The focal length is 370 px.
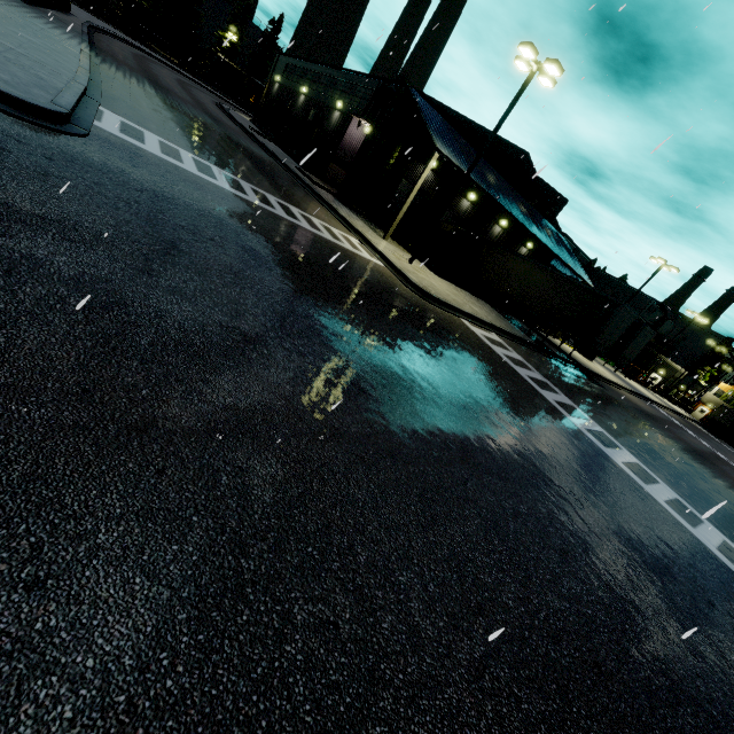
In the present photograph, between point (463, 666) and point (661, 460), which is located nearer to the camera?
point (463, 666)

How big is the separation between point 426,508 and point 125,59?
123 feet

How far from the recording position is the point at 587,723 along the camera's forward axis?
3.22 meters

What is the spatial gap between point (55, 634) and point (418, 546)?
2901 millimetres

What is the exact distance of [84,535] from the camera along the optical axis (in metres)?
2.31

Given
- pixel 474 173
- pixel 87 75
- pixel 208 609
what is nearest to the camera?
pixel 208 609

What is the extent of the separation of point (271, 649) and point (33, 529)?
1.63 m

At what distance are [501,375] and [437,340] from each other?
8.61 ft

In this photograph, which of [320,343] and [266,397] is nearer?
[266,397]

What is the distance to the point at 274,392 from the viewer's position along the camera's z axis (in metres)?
4.56

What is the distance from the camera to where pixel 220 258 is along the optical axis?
699 cm

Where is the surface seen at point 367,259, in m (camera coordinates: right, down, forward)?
(0.02, -4.47, 15.30)

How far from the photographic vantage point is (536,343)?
71.5 feet

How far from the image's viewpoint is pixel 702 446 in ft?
100

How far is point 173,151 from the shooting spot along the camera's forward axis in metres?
11.8

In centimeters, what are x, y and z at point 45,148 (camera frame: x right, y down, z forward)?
(-582, -395, 664)

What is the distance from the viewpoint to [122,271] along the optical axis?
191 inches

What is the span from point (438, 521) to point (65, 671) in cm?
342

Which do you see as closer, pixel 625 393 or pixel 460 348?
pixel 460 348

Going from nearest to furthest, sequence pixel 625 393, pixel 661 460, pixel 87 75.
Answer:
1. pixel 87 75
2. pixel 661 460
3. pixel 625 393

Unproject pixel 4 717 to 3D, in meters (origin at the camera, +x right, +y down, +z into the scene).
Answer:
(-1.60, 1.54, 1.62)

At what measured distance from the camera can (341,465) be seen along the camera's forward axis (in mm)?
4160

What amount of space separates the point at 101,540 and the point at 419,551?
275cm
